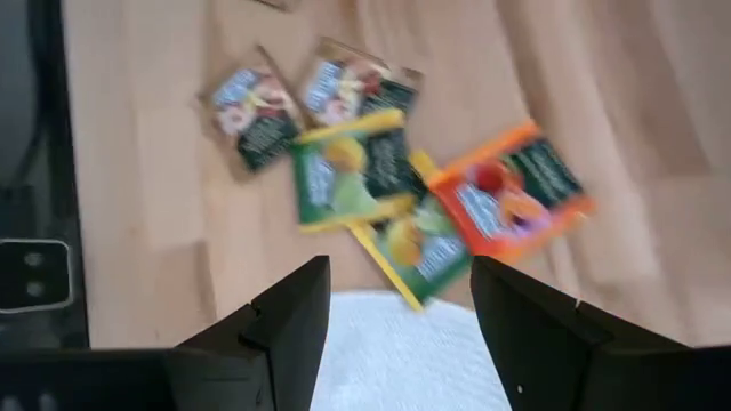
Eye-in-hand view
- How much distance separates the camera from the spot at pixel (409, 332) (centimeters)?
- It's about 21.6 centimeters away.
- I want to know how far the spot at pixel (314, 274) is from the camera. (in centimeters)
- 9.0 centimeters from the camera.
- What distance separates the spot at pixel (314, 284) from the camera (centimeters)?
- The spot at pixel (314, 284) sits about 8.4 centimeters away.
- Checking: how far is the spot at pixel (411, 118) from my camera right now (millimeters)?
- Roughly 237 millimeters from the viewpoint.
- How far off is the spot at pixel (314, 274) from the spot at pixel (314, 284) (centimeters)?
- Close to 0.6 centimeters.
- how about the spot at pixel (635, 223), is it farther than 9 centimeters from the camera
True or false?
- True.
